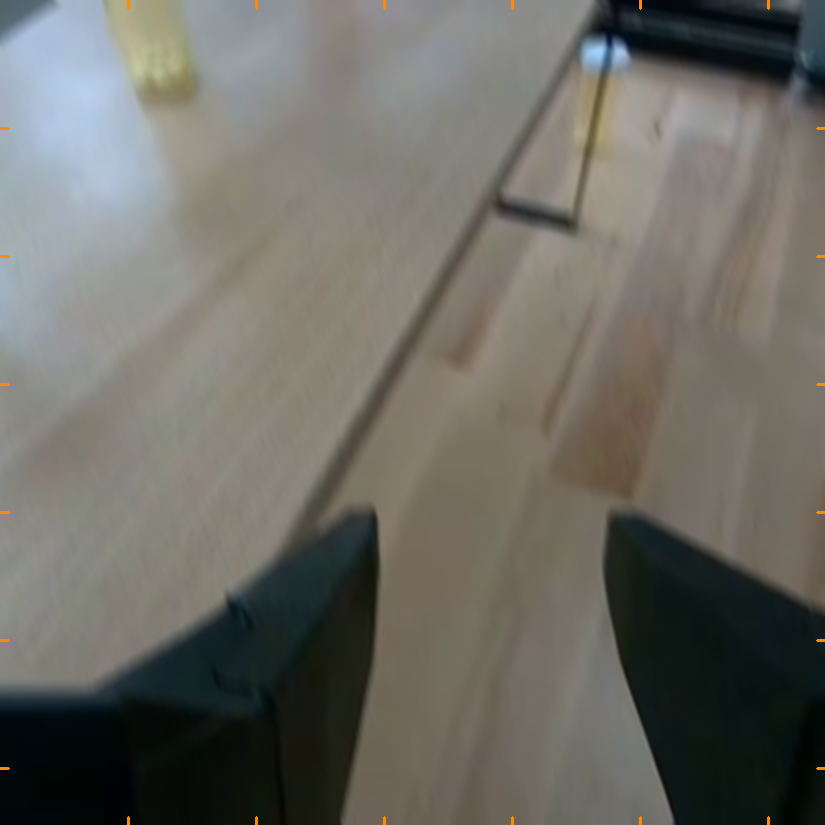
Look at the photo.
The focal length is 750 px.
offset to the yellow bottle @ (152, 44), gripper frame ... Left: 10.4 cm, up: 8.8 cm and forward: 17.2 cm
